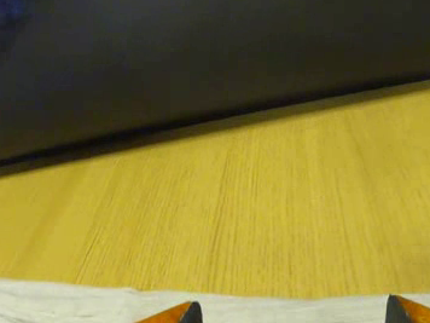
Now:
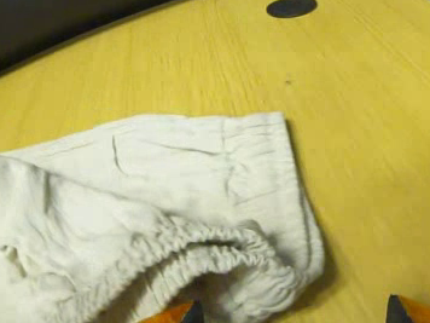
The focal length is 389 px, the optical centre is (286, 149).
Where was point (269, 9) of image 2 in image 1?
out of view
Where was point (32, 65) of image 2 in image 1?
[202, 136]
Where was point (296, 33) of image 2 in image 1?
out of view
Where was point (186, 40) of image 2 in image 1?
out of view
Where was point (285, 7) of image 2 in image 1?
out of view
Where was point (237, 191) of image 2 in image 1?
out of view
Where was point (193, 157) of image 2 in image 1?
out of view
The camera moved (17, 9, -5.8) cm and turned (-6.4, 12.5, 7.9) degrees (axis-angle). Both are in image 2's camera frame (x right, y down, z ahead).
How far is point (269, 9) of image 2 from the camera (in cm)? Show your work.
Same point in image 1: out of view, so can't triangulate
Depth by eye ≈ 40.7 cm
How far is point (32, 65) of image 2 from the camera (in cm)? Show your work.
Same point in image 1: (202, 136)
Lens distortion: too large to triangulate
Depth by eye ≈ 44.9 cm
